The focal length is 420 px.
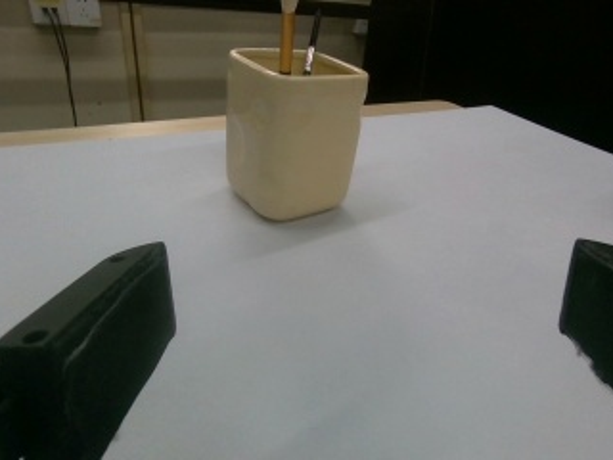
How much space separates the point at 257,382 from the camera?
0.662 feet

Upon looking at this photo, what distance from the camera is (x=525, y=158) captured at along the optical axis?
505mm

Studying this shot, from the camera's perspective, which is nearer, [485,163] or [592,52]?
[485,163]

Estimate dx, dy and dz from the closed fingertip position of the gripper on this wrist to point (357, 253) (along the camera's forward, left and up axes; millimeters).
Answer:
(186, -22, -10)

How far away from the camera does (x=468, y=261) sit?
305 mm

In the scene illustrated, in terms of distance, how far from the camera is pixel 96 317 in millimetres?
67

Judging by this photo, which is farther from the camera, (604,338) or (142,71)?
(142,71)

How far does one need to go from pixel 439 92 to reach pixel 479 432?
145.1 centimetres

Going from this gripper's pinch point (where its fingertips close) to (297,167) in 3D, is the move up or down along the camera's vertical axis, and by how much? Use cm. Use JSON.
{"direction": "up", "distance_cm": 5.1}

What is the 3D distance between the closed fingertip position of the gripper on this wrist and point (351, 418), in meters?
0.110

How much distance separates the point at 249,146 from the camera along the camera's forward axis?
11.64 inches

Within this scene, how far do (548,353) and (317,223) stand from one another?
180 millimetres

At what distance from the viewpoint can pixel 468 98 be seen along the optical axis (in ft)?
4.421

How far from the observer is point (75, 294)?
7.0 centimetres

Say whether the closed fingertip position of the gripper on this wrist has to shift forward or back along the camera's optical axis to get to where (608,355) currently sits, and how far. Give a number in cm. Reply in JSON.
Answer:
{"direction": "back", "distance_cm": 3.6}

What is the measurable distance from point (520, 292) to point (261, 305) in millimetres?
177

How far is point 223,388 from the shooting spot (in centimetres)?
19.7

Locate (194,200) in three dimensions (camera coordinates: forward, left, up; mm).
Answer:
(337, 89, 24)

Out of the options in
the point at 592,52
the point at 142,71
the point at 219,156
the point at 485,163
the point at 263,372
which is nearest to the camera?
the point at 263,372

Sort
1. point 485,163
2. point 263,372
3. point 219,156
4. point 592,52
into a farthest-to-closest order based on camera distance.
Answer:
point 592,52 → point 485,163 → point 219,156 → point 263,372

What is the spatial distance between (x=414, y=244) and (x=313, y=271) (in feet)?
0.297

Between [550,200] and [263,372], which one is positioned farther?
[550,200]

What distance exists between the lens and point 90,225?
29.5 centimetres

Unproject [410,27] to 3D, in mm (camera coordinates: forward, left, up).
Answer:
(1390, -356, 688)

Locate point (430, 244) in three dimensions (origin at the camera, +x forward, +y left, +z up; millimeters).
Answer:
(318, -96, -11)

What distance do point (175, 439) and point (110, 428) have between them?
12.1 cm

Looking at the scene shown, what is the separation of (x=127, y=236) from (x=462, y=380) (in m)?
0.229
